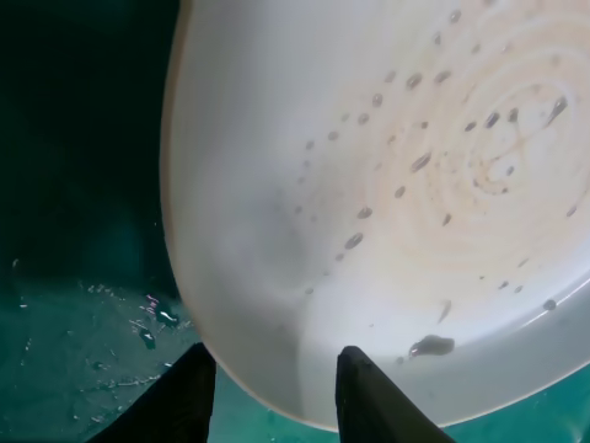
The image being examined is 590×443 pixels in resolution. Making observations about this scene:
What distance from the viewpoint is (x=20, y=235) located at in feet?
0.28

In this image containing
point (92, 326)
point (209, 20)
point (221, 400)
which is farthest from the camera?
point (221, 400)

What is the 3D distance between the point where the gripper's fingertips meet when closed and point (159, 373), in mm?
39

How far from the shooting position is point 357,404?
0.07 m

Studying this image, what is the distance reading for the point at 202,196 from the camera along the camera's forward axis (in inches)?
3.66

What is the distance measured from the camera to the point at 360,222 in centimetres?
11.3

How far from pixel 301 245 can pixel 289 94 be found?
0.04 m

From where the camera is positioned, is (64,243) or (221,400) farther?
(221,400)

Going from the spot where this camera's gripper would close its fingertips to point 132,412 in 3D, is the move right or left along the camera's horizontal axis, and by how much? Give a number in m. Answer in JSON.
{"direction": "left", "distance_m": 0.020}

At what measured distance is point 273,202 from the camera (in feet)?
0.33

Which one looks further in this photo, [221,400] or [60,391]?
[221,400]

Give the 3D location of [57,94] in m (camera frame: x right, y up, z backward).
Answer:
(-0.048, 0.025, -0.077)

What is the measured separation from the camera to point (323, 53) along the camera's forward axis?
91 mm

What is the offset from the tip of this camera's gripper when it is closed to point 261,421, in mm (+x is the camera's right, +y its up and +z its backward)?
(-6, -34, -40)

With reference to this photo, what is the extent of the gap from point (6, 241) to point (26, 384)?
4.1 centimetres

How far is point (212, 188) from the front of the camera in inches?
3.68

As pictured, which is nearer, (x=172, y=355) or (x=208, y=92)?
(x=208, y=92)

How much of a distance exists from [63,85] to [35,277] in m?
0.04

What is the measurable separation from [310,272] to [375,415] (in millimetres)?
54

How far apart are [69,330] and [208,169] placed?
5.4cm

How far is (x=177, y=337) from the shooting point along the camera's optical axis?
0.11m

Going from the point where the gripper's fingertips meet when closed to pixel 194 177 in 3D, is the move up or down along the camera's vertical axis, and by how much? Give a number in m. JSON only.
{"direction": "up", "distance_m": 0.044}

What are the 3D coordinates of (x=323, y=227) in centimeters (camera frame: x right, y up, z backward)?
(0.8, -0.2, -11.0)

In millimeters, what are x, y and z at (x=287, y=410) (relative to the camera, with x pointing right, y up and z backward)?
(-3, -58, -123)

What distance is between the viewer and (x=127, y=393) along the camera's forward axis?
0.365 feet

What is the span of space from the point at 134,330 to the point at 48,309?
2.2 cm

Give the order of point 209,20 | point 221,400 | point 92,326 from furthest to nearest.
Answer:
point 221,400 → point 92,326 → point 209,20
